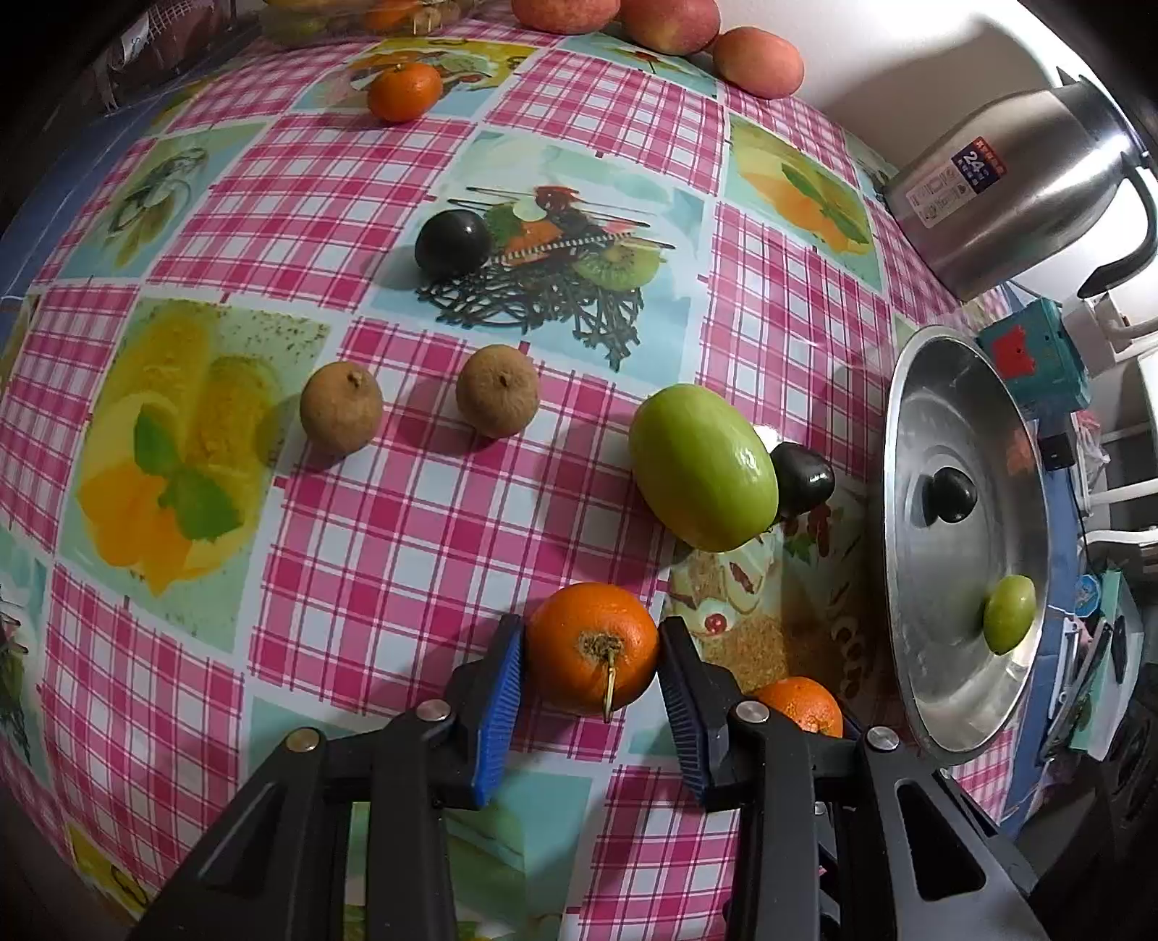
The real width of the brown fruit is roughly 0.023 m.
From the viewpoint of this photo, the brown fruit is 0.115 m away.
